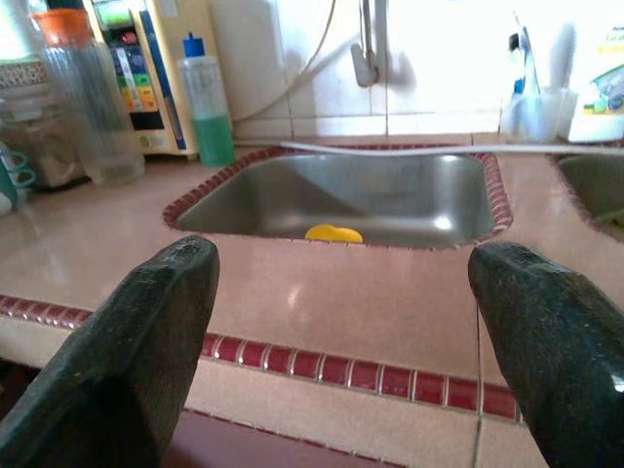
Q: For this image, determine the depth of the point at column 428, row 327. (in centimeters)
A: About 27 cm
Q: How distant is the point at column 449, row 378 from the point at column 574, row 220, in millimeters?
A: About 243 mm
